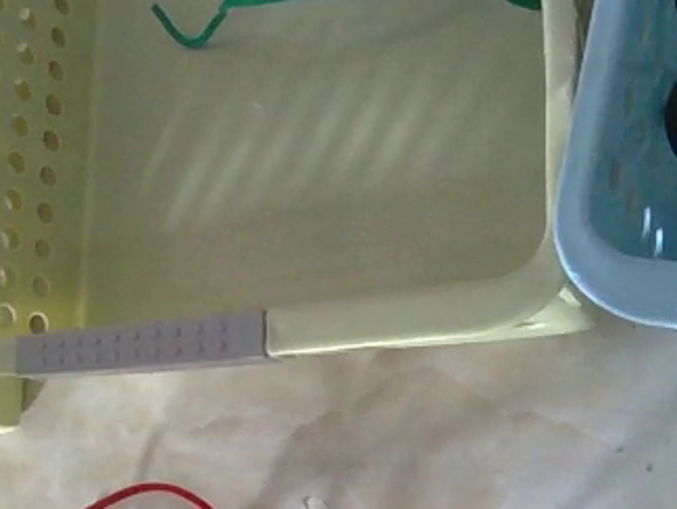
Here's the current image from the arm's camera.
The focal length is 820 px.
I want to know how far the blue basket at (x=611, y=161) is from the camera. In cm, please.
16.4 cm

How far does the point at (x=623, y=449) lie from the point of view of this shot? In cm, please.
21.8 cm

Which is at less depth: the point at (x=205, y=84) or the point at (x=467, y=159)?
The point at (x=467, y=159)

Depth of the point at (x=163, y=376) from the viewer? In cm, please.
29.0 cm

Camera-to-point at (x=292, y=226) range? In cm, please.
27.9 cm

